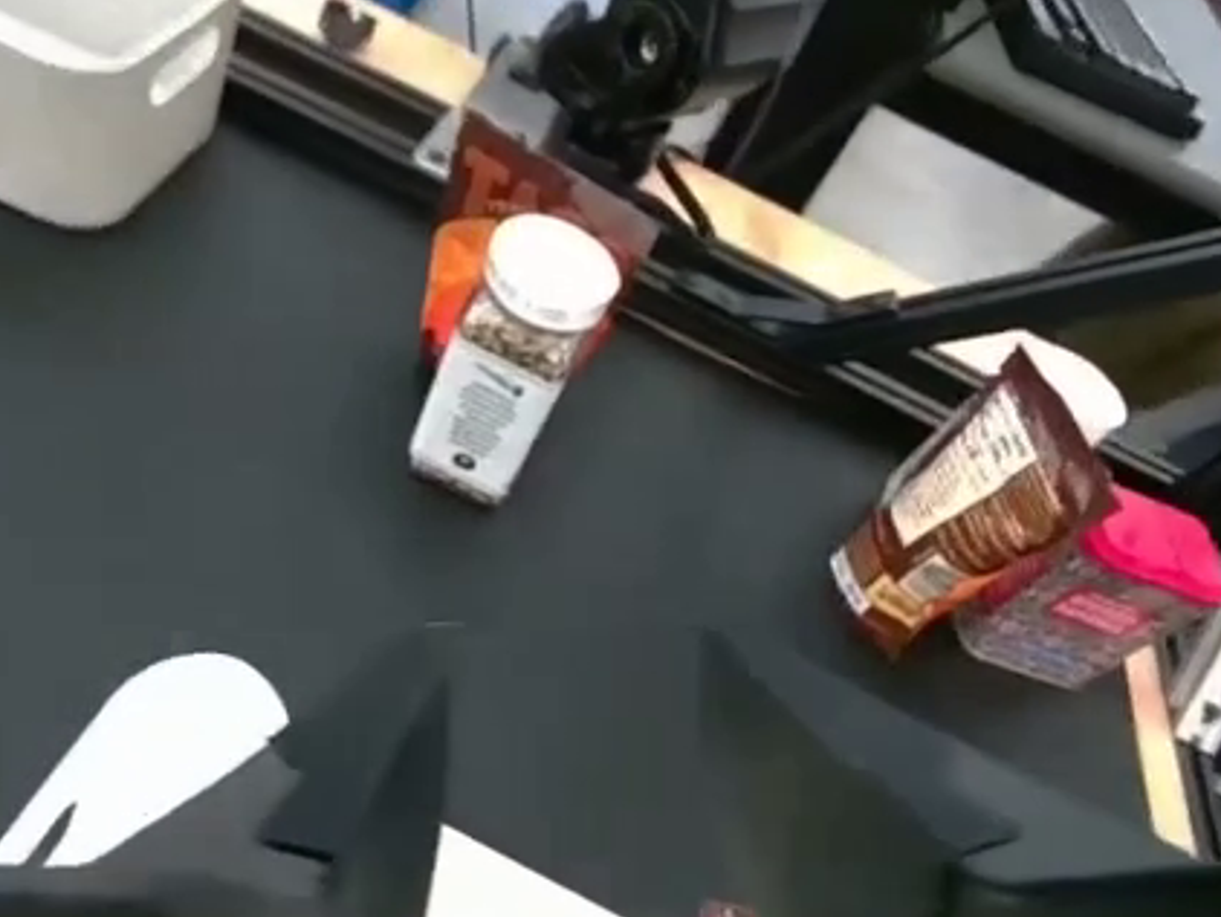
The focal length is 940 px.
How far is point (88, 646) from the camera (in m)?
0.30
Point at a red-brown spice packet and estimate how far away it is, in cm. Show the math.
Pixel: (996, 493)
Opposite edges: (841, 592), (1075, 422)
Span in the image = √((1075 − 841)² + (592 − 422)²) = 289 px
Actual span ≈ 11.4 cm
Distance from the camera = focal length × actual span ÷ span in the image = 940 × 11.4 ÷ 289 = 37.1 cm
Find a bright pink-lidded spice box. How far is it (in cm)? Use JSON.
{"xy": [1129, 585], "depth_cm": 35.7}
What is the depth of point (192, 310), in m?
0.40
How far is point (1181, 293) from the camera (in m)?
0.40
